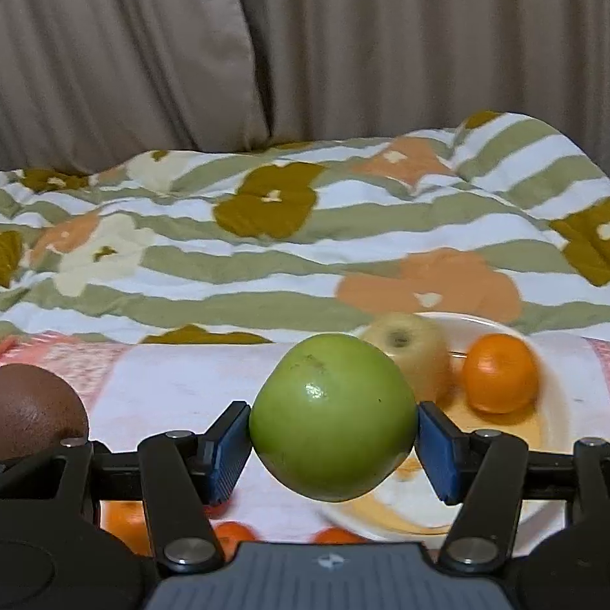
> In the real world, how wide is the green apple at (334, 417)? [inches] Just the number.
2
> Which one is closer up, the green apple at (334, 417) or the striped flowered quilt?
green apple
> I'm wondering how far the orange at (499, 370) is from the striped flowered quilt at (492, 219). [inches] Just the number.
22
